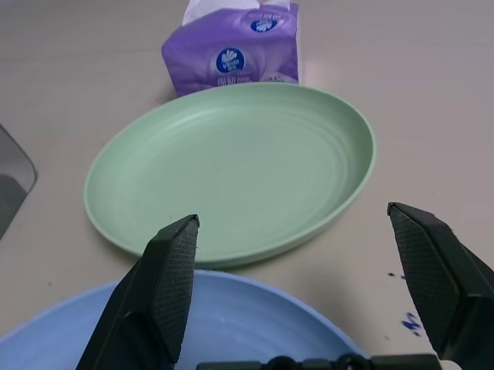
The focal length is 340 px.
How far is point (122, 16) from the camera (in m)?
0.545
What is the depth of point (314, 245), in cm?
18.3
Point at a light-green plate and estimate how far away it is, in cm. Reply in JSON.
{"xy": [231, 166], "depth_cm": 23.4}
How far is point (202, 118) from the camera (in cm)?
27.7
